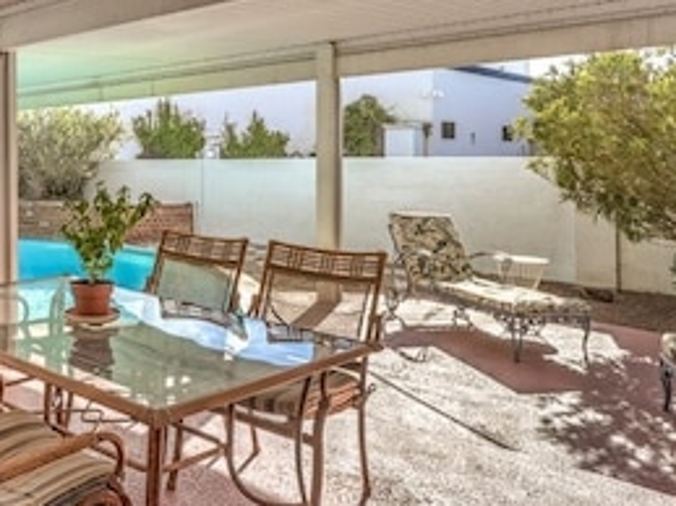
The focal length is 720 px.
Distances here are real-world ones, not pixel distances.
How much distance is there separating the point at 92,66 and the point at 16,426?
6.84 m

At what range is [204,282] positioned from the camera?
3.66 meters

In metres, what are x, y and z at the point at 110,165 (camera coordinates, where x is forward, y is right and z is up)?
(12.47, -4.10, 1.57)

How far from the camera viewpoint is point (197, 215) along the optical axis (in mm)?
11470

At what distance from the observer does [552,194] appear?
30.3ft

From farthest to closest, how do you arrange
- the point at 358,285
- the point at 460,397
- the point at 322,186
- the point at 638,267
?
the point at 638,267
the point at 322,186
the point at 460,397
the point at 358,285

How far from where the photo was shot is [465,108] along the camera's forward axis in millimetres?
17512

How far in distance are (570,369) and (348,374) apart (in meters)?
2.85

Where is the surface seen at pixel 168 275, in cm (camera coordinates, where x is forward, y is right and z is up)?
(382, -92, -12)

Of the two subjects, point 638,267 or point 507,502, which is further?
point 638,267

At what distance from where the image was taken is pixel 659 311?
8159mm

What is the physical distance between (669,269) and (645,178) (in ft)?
4.76

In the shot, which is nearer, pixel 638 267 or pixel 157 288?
pixel 157 288

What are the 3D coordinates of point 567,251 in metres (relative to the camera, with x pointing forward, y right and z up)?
(9.18, 2.42, 0.08)

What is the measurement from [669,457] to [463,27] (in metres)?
3.95

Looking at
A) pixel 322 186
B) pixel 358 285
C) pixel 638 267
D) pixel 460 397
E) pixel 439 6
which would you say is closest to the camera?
pixel 358 285

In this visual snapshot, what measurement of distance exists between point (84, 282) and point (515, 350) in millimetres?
3765

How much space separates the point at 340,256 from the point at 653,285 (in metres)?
6.25

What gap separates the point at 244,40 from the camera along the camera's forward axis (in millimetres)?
6923

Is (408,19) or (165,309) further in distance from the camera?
(408,19)

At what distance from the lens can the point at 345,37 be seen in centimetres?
716

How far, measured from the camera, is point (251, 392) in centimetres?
235

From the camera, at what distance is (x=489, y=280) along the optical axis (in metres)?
7.50
